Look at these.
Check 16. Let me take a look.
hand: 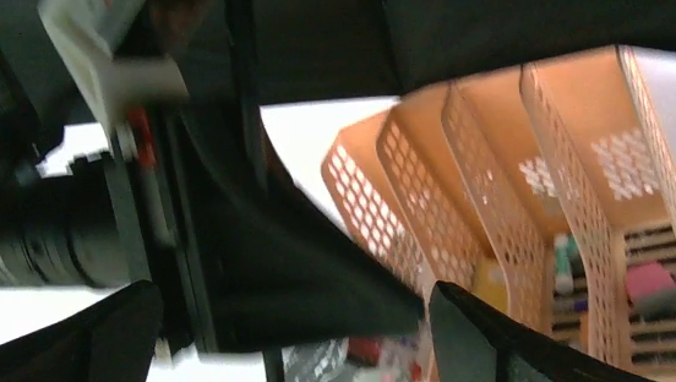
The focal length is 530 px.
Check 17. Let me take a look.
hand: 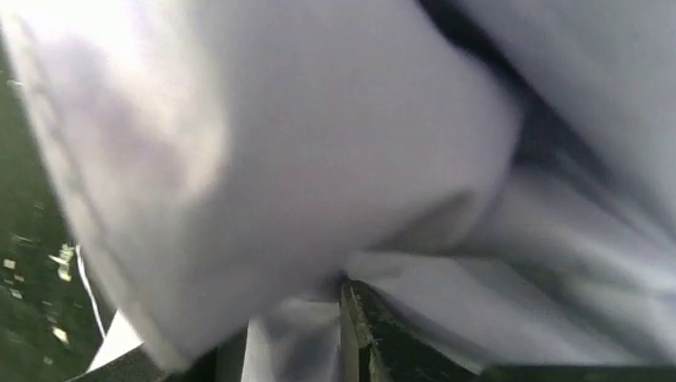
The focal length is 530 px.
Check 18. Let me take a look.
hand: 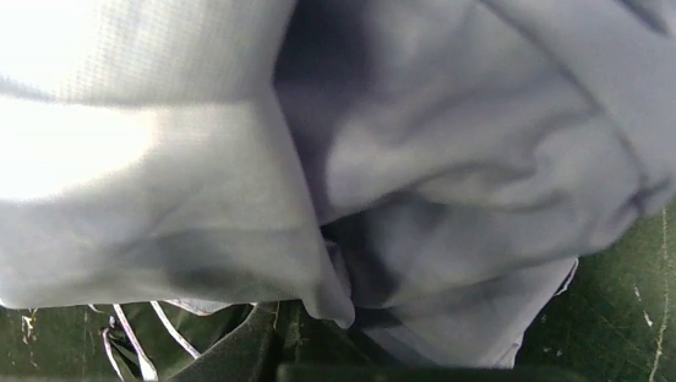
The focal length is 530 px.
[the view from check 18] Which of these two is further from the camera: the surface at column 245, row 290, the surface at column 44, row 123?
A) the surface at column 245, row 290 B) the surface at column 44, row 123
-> A
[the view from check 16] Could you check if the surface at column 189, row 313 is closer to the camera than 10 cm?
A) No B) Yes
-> A
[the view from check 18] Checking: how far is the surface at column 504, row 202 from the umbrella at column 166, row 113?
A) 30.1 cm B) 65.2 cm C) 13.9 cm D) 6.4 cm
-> D
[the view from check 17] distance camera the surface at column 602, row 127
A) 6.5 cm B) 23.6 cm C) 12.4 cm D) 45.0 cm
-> C
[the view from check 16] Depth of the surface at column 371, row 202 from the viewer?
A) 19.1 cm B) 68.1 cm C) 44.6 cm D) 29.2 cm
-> B
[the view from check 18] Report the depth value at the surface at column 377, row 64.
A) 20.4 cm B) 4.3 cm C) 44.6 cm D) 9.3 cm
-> D
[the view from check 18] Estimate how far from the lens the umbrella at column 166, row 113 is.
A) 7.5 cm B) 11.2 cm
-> A
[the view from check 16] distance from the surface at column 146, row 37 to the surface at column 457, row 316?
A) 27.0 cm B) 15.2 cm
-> B
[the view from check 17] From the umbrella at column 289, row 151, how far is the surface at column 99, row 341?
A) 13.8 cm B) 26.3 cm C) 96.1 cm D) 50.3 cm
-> A
